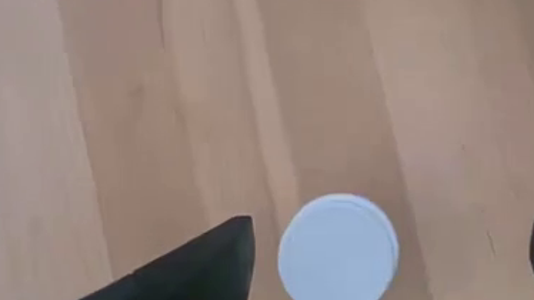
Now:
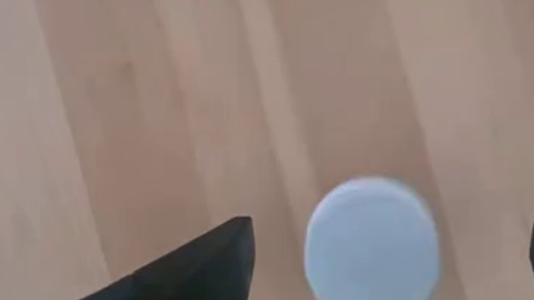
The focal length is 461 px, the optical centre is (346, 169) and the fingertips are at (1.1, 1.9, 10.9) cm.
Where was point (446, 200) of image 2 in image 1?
[418, 217]
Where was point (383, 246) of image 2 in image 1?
[345, 250]
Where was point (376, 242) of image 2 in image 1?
[339, 246]
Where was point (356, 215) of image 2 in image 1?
[323, 221]
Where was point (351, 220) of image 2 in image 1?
[319, 226]
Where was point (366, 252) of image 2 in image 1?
[331, 254]
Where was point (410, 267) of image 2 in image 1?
[368, 268]
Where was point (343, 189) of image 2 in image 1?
[317, 202]
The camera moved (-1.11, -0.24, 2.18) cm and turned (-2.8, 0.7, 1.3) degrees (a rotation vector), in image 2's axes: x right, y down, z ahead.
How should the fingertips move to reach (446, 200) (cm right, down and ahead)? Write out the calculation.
Match in image 1: (418, 217)
Lens distortion: small
Corrected for the turn = (418, 217) rotated by (2.8, -0.7, -1.3) degrees = (413, 193)
Parallax in x = 413 - 446 = -33 px
Pixels from centre = 413 - 346 = 67 px
Depth = (focal length × move right - pixels from centre × move ahead) / parallax = (461 × (-1.11) - 67 × 2.18) / (-33) = (-511.71 - 146.06) / (-33) = -657.77 / (-33) = 19.9 cm
Right of the camera = (x - centre x) × depth / focal length = (446 - 346) × 19.9 / 461 = 4.3 cm
Down from the camera = (y - centre y) × depth / focal length = (200 - 169) × 19.9 / 461 = 1.3 cm
From the fingertips = (right, down, depth) - fingertips = (4.3, 1.3, 19.9) - (1.1, 1.9, 10.9) = (3.2, -0.6, 9.0) cm
Between the fingers? no
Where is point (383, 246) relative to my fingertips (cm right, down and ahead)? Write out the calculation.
Match in image 1: (345, 250)
Lens distortion: small
Corrected for the turn = (345, 250) rotated by (2.8, -0.7, -1.3) degrees = (341, 227)
Parallax in x = 341 - 383 = -42 px
Pixels from centre = 341 - 346 = -5 px
Depth = (focal length × move right - pixels from centre × move ahead) / parallax = (461 × (-1.11) - (-5) × 2.18) / (-42) = (-511.71 - (-10.9)) / (-42) = -500.81 / (-42) = 11.9 cm
Right of the camera = (x - centre x) × depth / focal length = (383 - 346) × 11.9 / 461 = 1.0 cm
Down from the camera = (y - centre y) × depth / focal length = (246 - 169) × 11.9 / 461 = 2.0 cm
From the fingertips = (right, down, depth) - fingertips = (1.0, 2.0, 11.9) - (1.1, 1.9, 10.9) = (-0.1, 0.1, 1.0) cm
Between the fingers? maybe
